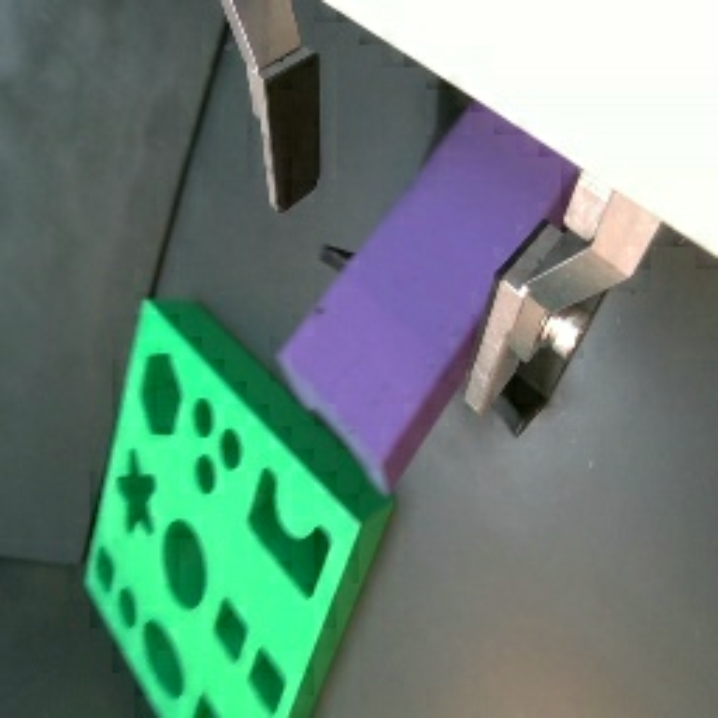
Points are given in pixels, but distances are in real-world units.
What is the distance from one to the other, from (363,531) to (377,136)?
7.65 inches

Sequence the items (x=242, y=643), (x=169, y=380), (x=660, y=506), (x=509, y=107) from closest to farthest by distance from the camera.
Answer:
1. (x=509, y=107)
2. (x=660, y=506)
3. (x=242, y=643)
4. (x=169, y=380)

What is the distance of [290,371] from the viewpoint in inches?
7.40

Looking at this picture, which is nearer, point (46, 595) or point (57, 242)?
point (57, 242)

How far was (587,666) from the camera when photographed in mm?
240

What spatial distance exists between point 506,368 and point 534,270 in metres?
0.03

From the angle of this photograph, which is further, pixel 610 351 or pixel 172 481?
pixel 172 481

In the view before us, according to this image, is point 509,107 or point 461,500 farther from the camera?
point 461,500

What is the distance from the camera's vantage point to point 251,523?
30.5 centimetres

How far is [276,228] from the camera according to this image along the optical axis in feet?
1.13

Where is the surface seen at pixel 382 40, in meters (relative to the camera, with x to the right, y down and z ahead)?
(0.021, -0.161, 0.292)

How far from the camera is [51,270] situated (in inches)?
15.50

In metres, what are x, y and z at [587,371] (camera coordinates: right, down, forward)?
(0.128, 0.004, 0.236)

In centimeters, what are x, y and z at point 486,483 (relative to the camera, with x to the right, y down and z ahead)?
(8.2, 5.5, 26.6)

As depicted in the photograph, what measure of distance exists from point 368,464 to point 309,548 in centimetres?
15.8

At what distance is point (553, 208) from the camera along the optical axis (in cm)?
19.8

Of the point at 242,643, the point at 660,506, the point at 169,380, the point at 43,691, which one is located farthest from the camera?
the point at 43,691

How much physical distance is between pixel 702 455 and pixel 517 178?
0.14m

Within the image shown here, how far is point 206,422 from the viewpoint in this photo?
0.34 m

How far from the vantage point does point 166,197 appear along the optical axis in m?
0.39

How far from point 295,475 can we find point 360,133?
179 mm

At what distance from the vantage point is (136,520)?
15.17 inches

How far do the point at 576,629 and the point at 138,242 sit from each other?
16.02 inches
